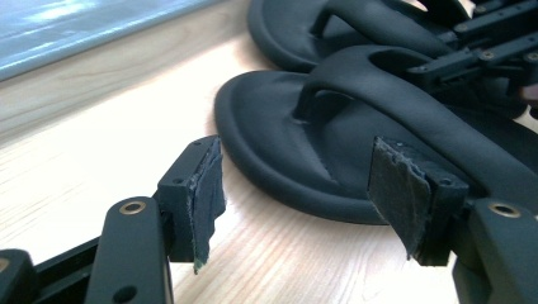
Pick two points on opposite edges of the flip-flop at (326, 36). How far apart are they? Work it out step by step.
True size ≈ 13.9 cm
Edges: (251, 36), (435, 36)
Size in the image = 435 − 251 = 184 px
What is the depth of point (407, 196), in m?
0.081
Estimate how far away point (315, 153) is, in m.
0.165
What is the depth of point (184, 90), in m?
0.194
